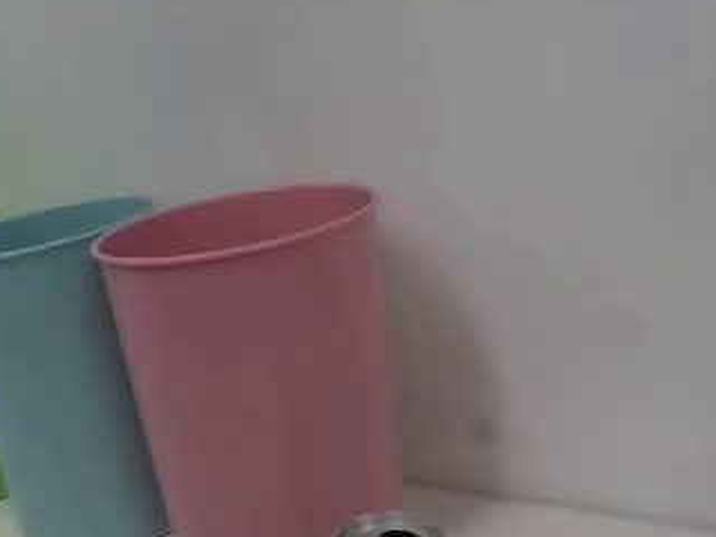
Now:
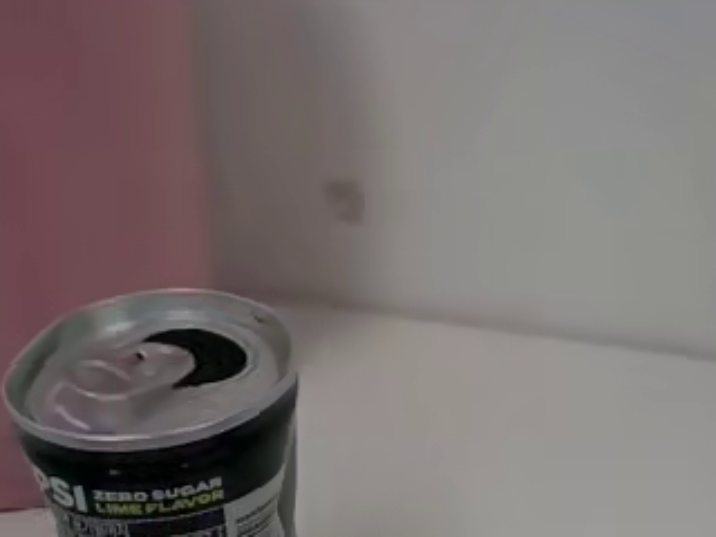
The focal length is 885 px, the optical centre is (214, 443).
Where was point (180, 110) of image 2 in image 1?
[384, 398]
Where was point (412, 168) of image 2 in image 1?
[525, 411]
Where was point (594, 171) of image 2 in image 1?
[637, 417]
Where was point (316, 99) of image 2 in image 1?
[463, 371]
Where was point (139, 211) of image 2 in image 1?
[363, 454]
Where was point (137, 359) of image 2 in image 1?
out of view
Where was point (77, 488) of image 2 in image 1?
out of view
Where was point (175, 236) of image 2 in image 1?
[381, 463]
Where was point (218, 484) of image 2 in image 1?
out of view
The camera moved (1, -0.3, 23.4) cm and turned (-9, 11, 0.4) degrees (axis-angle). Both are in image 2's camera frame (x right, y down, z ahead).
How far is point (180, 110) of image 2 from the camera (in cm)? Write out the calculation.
Same point in image 1: (384, 398)
Lens distortion: small
Corrected for the turn = (384, 398) rotated by (9, -11, -0.4) degrees = (213, 257)
Disparity in y = 257 - 110 = 147 px
Pixels from centre = 257 - 443 = -186 px
Depth = (focal length × move down - pixels from centre × move ahead) / disparity = (885 × (-0.3) - (-186) × 23.4) / 147 = (-265.5 - (-4352.4)) / 147 = 4086.9 / 147 = 27.8 cm
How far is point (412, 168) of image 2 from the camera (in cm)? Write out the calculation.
Same point in image 1: (525, 411)
Lens distortion: small
Corrected for the turn = (525, 411) rotated by (9, -11, -0.4) degrees = (347, 273)
Disparity in y = 273 - 168 = 105 px
Pixels from centre = 273 - 443 = -170 px
Depth = (focal length × move down - pixels from centre × move ahead) / disparity = (885 × (-0.3) - (-170) × 23.4) / 105 = (-265.5 - (-3978)) / 105 = 3712.5 / 105 = 35.4 cm
